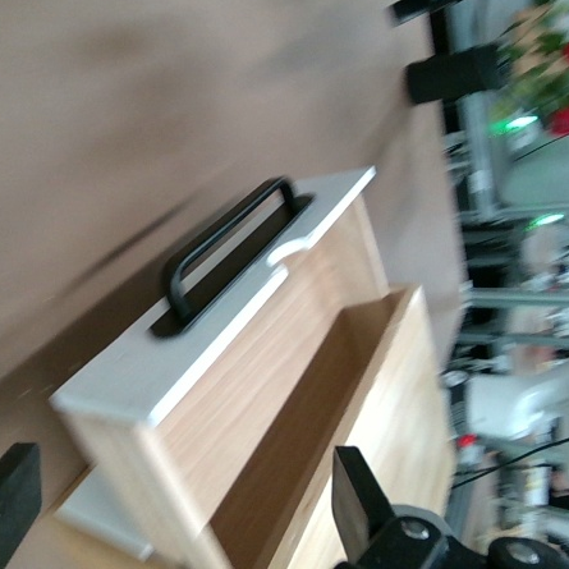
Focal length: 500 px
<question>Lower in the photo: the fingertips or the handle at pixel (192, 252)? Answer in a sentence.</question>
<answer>In the photo, the fingertips appear lower than the handle at pixel (192, 252).</answer>
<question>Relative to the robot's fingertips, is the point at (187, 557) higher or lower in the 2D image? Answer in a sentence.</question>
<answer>In the 2D image, the point at (187, 557) appears lower than the robot's fingertips.</answer>
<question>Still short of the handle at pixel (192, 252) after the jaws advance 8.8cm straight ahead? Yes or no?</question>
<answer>Yes.</answer>
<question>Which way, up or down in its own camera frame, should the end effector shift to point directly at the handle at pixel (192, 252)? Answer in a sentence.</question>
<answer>To aim directly at the handle at pixel (192, 252), the end effector must shift, in its own camera frame, up.</answer>
